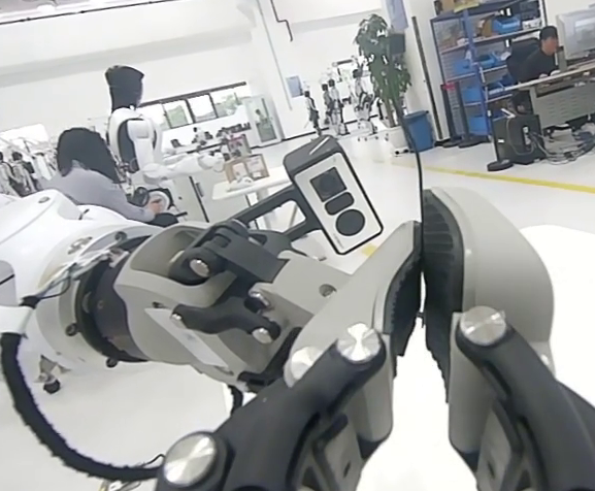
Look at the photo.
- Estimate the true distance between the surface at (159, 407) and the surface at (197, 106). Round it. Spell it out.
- five hundred fifty centimetres
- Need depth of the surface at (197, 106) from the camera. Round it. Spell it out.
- six hundred eighty-six centimetres
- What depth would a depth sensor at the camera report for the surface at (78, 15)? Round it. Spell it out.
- six hundred seventy-one centimetres
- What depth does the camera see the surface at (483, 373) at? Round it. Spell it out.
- eight centimetres
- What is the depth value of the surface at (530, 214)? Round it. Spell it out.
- two hundred fifty-four centimetres
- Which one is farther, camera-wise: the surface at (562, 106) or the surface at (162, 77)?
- the surface at (162, 77)
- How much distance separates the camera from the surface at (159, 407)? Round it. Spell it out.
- two hundred seven centimetres
